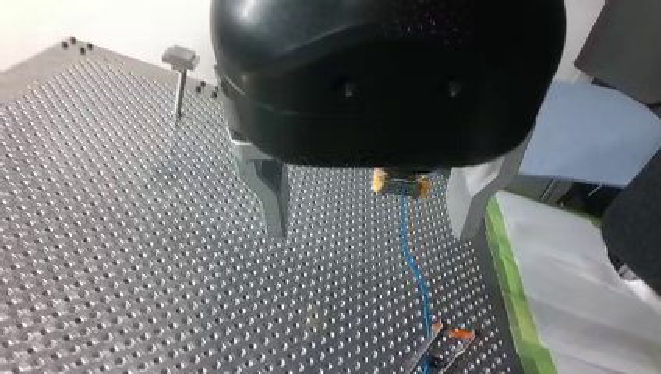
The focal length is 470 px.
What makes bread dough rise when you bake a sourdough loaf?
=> Wild yeast in the starter
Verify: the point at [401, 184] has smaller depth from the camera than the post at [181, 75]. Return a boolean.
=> true
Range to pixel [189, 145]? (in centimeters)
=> 72.2 cm
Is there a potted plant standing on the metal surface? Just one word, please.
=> No
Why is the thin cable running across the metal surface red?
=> The thin cable is actually blue, not red.
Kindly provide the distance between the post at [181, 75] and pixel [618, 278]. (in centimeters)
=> 84.7 cm
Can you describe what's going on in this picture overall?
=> A black gripper with two pale grey fingers hangs over a metal surface covered in a regular grid of holes. A thin blue cable runs along the surface below it, and a small post stands near the far edge. To the right there is a white surface with a strip of green tape along its edge.
